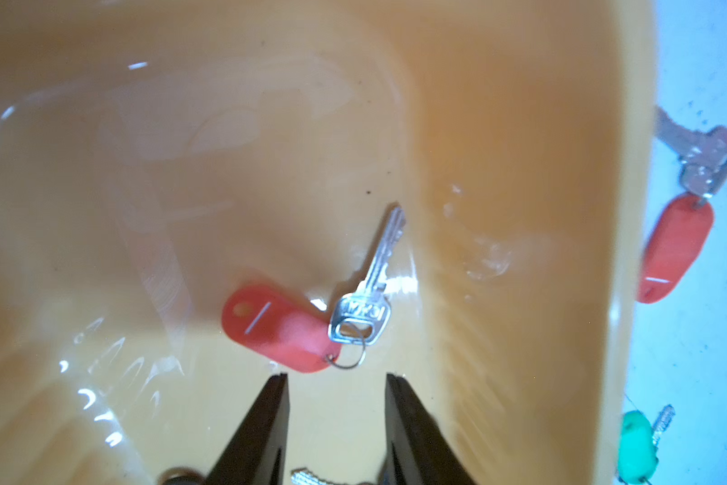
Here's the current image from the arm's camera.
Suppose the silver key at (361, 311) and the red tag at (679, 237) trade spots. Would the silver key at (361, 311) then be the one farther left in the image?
No.
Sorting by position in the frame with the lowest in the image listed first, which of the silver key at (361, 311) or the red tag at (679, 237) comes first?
The silver key.
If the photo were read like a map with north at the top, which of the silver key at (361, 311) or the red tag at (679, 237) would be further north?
The red tag.
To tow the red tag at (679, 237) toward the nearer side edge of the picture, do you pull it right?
Yes.
